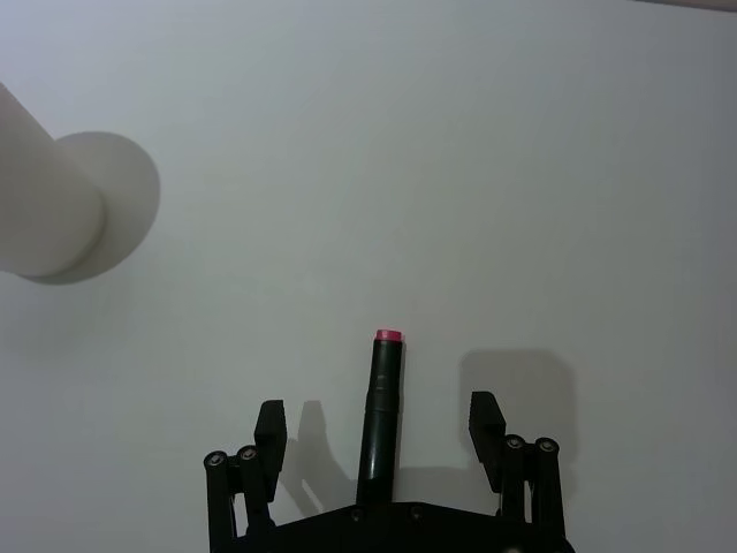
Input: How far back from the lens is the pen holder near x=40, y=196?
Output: Around 19.9 centimeters
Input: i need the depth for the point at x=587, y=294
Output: Around 22.4 centimeters
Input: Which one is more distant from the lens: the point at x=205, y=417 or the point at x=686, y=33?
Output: The point at x=686, y=33
